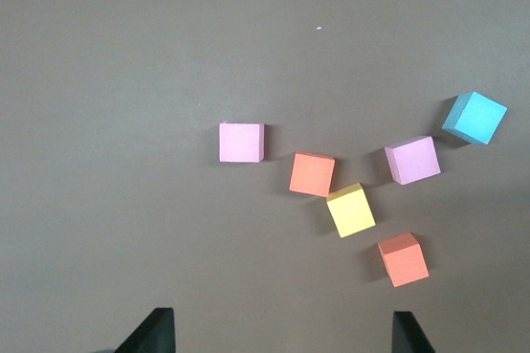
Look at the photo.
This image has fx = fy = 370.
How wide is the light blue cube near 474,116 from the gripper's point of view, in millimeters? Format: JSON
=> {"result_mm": 73}
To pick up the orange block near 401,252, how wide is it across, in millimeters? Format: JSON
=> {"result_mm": 63}
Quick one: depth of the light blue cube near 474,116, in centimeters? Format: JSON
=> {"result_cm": 56.3}
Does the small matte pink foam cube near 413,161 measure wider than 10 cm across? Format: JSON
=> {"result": false}
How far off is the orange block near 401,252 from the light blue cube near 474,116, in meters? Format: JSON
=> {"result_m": 0.239}
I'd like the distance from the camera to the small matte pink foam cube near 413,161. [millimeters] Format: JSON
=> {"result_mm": 575}
